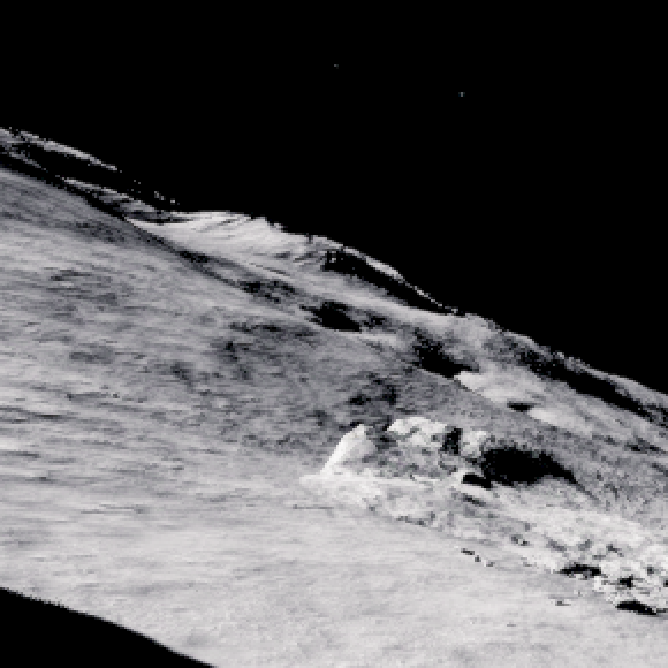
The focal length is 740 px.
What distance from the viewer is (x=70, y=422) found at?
34210 mm

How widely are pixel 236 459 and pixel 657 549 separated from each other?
2082 cm

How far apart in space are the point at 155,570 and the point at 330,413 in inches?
2108

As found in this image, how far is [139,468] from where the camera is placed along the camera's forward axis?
26.9m

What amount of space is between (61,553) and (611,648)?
10220mm

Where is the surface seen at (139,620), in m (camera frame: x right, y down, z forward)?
(-2.60, 4.03, 10.39)

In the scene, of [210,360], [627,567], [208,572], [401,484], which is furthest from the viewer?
[210,360]

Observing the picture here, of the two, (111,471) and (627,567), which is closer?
(111,471)

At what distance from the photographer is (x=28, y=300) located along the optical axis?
7161cm

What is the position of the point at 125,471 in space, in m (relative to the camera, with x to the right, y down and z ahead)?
(-6.58, 4.78, 25.62)

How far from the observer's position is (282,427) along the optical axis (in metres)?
55.7

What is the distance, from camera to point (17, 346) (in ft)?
176

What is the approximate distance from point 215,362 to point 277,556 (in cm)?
5491

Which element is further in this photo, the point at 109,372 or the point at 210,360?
the point at 210,360

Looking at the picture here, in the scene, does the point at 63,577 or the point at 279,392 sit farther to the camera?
the point at 279,392

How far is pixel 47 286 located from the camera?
8025cm

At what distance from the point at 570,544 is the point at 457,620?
21186 millimetres

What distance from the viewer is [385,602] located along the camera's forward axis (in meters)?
13.9

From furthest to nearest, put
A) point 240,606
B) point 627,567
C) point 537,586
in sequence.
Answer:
1. point 627,567
2. point 537,586
3. point 240,606

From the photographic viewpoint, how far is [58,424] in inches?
1289

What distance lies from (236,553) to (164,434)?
77.1 ft

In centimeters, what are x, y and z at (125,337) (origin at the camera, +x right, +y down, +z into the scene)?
(-1719, 116, 6922)

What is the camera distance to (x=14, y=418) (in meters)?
31.6
